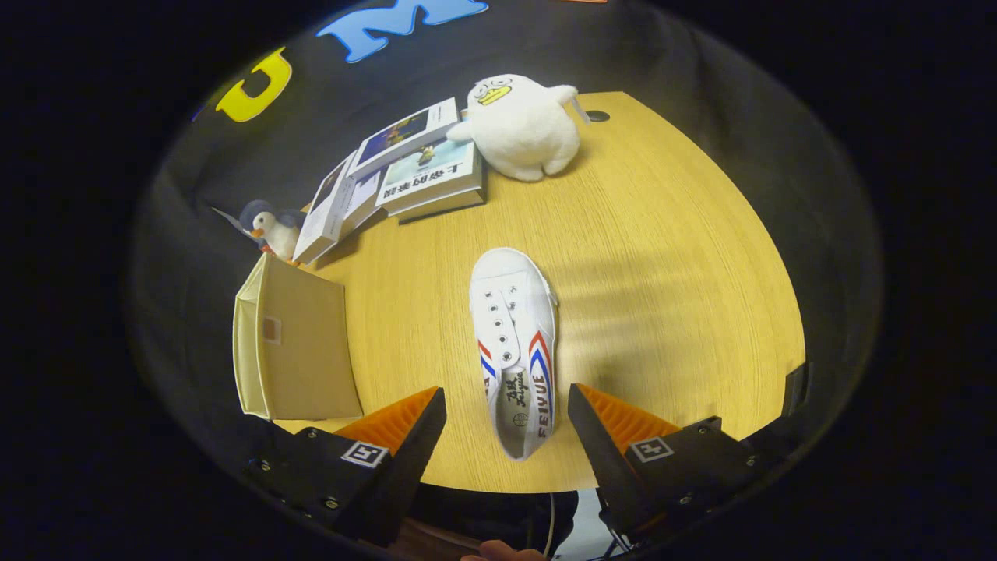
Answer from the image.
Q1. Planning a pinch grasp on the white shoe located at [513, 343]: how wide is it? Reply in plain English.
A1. Best guess: 7.5 centimeters.

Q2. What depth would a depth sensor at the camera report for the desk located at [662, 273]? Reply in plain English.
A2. That's 25.8 centimeters.

